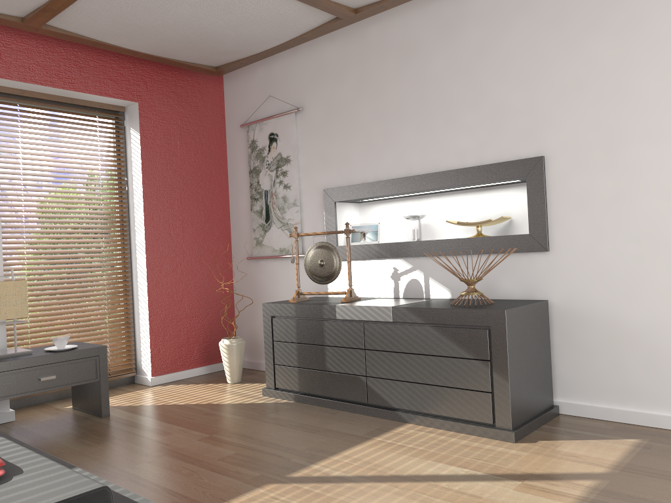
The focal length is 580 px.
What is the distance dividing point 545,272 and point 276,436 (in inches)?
65.1

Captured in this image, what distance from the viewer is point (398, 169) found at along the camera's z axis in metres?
3.74

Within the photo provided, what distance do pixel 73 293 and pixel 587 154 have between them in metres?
3.39

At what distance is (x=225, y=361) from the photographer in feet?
13.8

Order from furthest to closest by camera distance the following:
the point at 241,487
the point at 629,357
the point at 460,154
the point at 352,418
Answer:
the point at 460,154 → the point at 352,418 → the point at 629,357 → the point at 241,487

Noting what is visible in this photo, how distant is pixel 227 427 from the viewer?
3.13m

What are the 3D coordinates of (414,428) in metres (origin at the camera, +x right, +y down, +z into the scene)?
(0.40, 0.90, 2.95)

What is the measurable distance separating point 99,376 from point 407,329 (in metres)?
1.86

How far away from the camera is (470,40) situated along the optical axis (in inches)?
133

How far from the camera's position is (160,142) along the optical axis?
4432 millimetres

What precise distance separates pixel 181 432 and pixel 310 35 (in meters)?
2.60

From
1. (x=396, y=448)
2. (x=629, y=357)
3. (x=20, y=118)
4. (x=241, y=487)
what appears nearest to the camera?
(x=241, y=487)

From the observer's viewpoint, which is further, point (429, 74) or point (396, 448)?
point (429, 74)

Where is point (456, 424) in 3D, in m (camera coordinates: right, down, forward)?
(0.59, 0.85, 2.84)

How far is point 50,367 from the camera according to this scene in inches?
128

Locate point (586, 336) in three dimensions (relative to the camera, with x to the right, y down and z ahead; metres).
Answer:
(1.29, 0.44, 2.99)

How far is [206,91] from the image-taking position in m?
4.77

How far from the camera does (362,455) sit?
8.49ft

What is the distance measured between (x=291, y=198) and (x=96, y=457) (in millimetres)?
2277

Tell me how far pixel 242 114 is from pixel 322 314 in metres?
2.10

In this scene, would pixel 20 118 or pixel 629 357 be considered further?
pixel 20 118

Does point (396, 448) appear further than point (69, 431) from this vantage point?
No

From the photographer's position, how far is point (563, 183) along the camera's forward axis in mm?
3038
